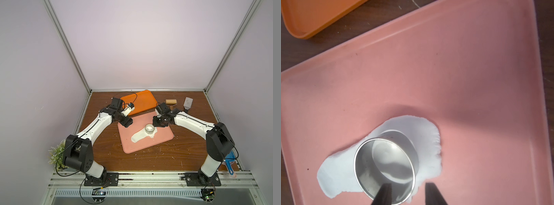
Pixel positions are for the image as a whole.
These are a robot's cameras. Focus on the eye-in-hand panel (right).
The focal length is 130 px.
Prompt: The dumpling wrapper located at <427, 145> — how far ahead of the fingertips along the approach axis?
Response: 7.1 centimetres.

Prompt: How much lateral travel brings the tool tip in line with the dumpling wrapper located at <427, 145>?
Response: 3.6 centimetres to the right.

